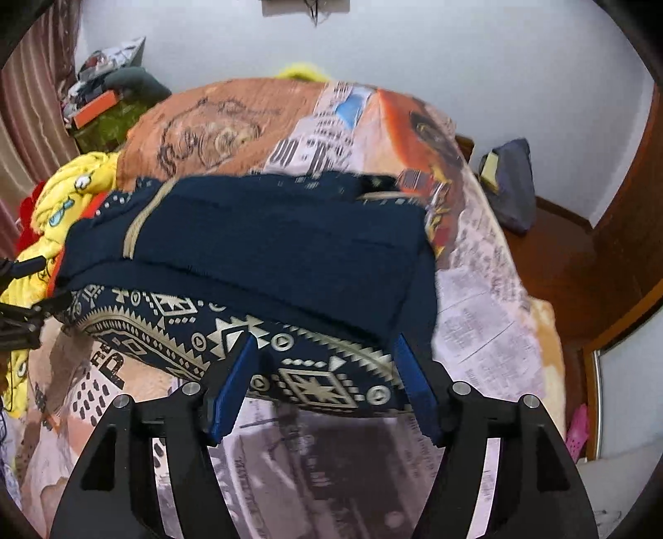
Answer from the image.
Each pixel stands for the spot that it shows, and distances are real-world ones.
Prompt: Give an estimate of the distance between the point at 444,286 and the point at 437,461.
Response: Straight line: 15.7 cm.

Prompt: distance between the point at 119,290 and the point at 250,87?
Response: About 57.0 cm.

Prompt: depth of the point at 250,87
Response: Approximately 47.9 cm.

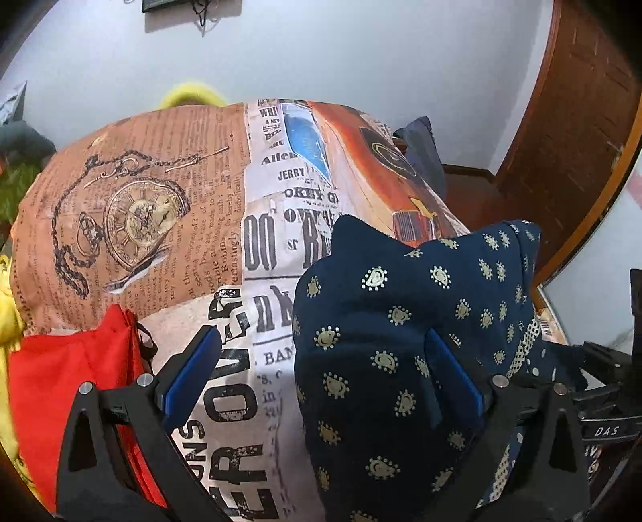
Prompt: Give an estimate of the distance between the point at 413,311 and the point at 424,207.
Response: Straight line: 30.8 cm.

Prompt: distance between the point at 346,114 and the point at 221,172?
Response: About 29.5 cm.

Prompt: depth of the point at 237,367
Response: Approximately 15.5 cm.

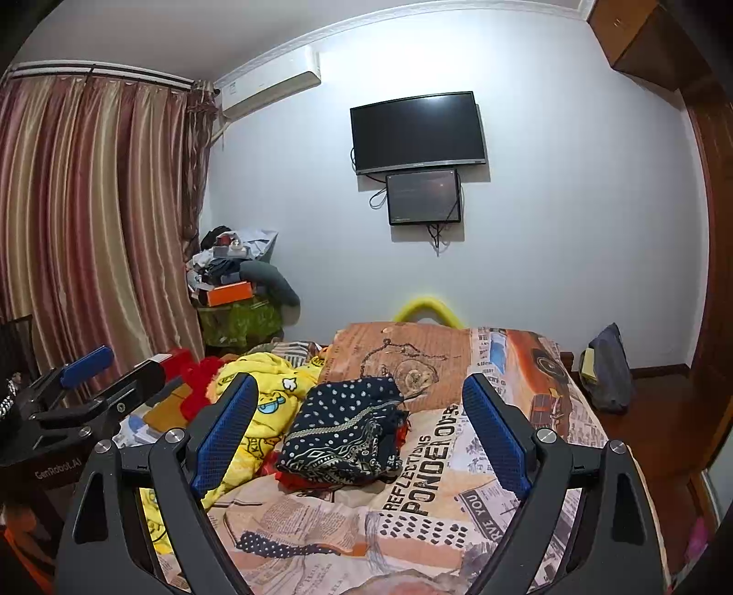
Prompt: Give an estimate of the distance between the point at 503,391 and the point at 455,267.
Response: Straight line: 100.8 cm.

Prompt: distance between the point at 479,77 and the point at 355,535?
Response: About 194.5 cm.

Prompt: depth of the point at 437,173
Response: Approximately 133.1 cm.

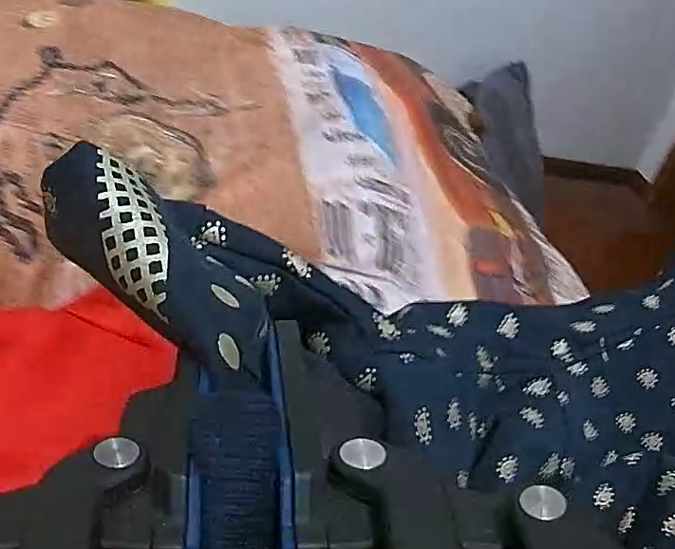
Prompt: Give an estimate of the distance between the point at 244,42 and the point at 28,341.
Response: Straight line: 46.4 cm.

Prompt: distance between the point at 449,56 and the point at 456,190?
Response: About 106.2 cm.

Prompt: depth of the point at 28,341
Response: Approximately 34.0 cm.

